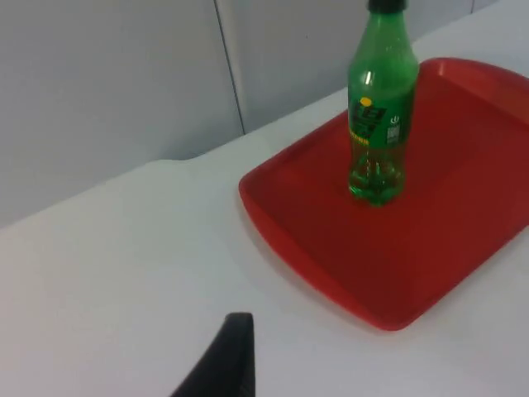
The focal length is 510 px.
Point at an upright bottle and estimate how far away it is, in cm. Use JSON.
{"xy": [381, 107], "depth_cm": 45.5}
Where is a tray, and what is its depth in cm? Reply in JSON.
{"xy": [464, 215], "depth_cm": 54.6}
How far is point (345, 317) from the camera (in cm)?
11.3
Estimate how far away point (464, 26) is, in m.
0.772
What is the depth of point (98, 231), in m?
0.599
